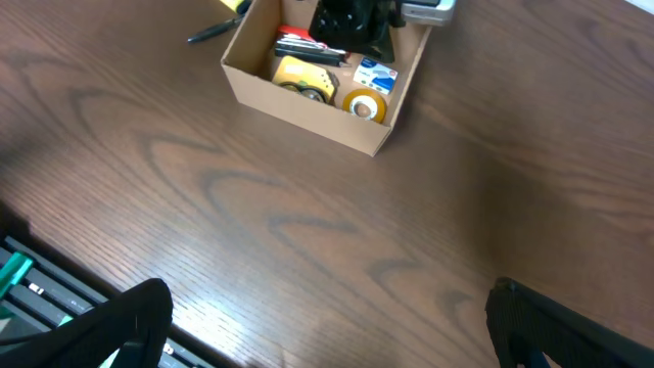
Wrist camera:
Does the point at (578, 301) sit beyond the 0.7 m mark from the camera? Return a boolean.
false
Estimate how far the point at (393, 36) lies from the point at (434, 315) in the physical scene.
0.338 m
distance from camera to the point at (360, 26)?
0.289 m
Check whether the distance from the camera to the point at (501, 39) exceeds 0.27 m. Return a boolean.
true
please estimate depth for the point at (634, 187)
0.446 m
